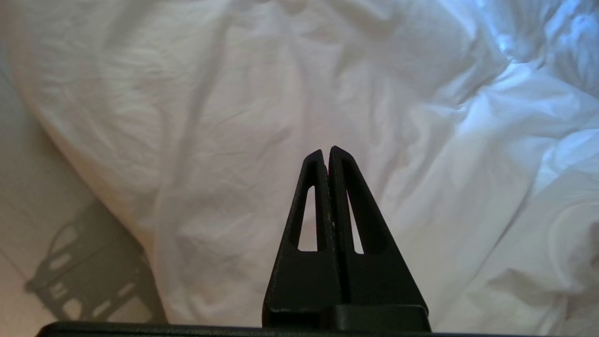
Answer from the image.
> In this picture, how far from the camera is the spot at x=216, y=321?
~11.1 inches
